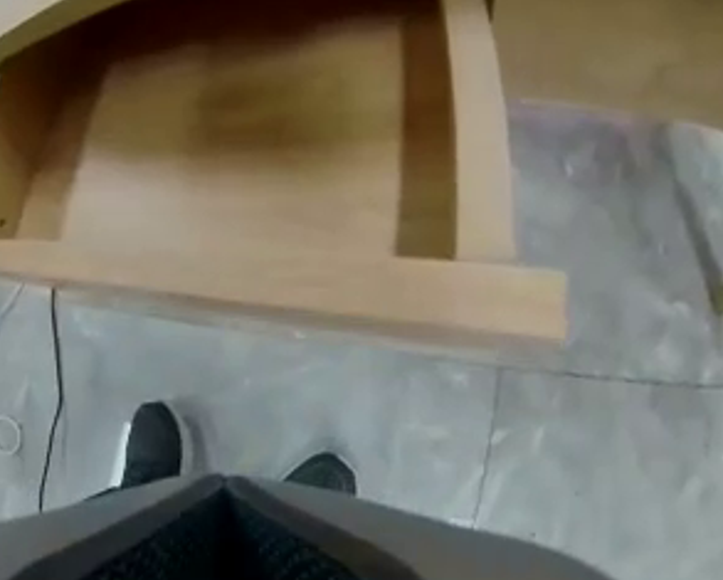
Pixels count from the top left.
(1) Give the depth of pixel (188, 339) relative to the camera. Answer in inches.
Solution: Around 22 inches.
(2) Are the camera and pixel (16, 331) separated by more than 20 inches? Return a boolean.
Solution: true
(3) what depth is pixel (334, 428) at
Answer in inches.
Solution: It's 20 inches away.
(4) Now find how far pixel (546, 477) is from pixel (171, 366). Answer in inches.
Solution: roughly 22 inches
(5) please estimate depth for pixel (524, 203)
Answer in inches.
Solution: Roughly 22 inches from the viewpoint.
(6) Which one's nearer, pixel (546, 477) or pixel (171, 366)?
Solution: Pixel (546, 477), by the look of it.
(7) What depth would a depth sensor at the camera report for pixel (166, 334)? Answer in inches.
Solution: That's 22 inches.
